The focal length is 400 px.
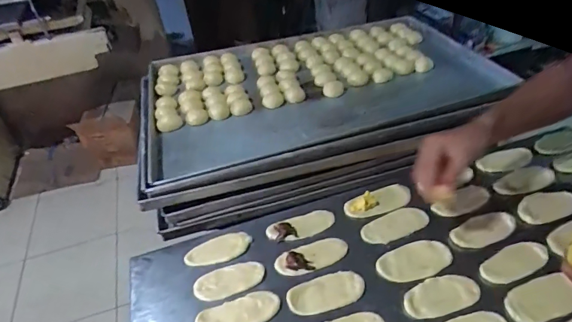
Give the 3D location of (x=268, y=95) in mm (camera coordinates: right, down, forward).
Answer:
(-40, -147, 889)

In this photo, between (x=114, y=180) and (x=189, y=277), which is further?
(x=114, y=180)

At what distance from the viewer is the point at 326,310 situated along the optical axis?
566mm

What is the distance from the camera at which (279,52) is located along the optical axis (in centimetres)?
100.9

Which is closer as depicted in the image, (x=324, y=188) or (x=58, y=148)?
(x=324, y=188)

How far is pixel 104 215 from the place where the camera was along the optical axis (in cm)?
174.5

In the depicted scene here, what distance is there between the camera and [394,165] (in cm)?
77.0

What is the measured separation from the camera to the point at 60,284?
1618 mm

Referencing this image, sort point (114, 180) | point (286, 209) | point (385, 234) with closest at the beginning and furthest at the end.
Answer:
point (385, 234) < point (286, 209) < point (114, 180)

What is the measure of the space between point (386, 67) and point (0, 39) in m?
1.324

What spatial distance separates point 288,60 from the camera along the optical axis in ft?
3.202

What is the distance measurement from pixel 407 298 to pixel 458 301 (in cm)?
7.1

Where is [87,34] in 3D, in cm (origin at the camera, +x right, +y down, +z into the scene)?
(-71.7, -45.7, 143.3)

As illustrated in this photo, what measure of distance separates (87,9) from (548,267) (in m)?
1.620

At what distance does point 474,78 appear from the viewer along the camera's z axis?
85.6cm

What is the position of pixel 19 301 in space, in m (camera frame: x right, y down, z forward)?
(-1.052, 0.554, 1.565)

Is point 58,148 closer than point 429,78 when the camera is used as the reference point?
No

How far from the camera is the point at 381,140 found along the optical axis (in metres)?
0.743

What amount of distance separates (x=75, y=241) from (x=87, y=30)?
0.895m

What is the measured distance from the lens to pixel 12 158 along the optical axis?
1.806 metres

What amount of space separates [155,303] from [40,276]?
1.344 metres

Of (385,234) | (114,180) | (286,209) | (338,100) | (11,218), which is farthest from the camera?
(114,180)

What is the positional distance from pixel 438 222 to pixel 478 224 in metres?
0.061
